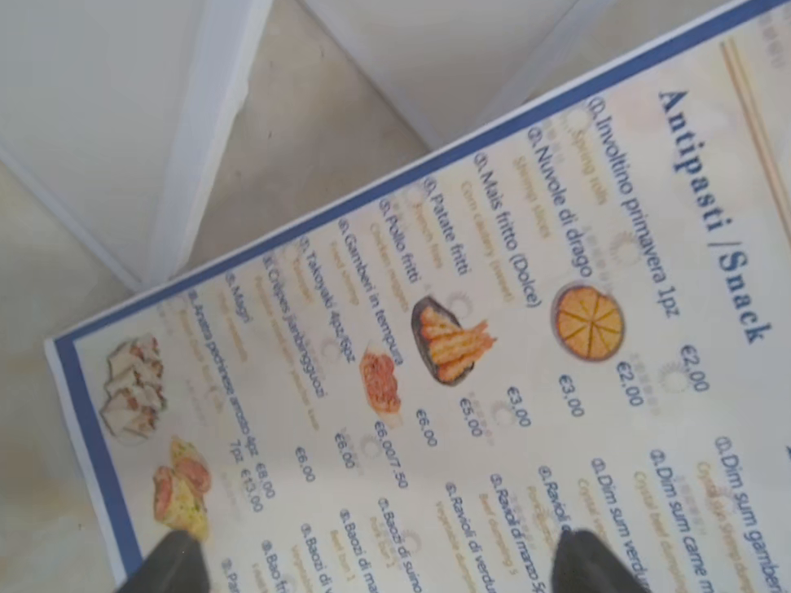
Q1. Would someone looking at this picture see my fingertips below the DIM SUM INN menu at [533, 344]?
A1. yes

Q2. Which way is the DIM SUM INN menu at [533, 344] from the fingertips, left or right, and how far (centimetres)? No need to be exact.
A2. right by 5

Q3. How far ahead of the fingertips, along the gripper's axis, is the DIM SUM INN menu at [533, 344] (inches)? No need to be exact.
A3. 3

